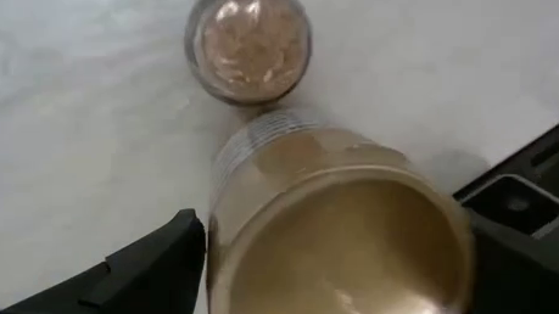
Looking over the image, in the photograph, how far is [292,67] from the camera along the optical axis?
4.44 inches

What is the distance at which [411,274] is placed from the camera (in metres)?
0.093

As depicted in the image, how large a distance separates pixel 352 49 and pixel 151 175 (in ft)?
0.334

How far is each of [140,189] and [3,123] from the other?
0.186 ft

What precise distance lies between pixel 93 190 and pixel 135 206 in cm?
1.8

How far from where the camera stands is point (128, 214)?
0.569 feet

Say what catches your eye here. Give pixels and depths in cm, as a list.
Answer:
- wide tan lid [341, 262]: 9.2 cm
- small cork-topped jar [250, 39]: 10.9 cm

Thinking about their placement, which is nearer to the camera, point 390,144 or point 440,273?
point 440,273

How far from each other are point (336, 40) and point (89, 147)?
111mm

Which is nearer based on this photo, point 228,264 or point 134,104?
point 228,264

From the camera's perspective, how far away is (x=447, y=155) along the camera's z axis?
0.194 m

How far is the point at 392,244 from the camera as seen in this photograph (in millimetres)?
91

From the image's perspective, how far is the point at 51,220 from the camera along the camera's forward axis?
168 millimetres

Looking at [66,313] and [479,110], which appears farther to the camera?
[479,110]

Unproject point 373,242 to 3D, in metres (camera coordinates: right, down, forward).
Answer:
(0.022, 0.020, 0.091)

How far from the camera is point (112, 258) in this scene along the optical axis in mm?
76

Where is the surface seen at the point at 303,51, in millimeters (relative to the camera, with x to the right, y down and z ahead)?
(7, -30, 114)

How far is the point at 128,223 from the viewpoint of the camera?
0.175 m
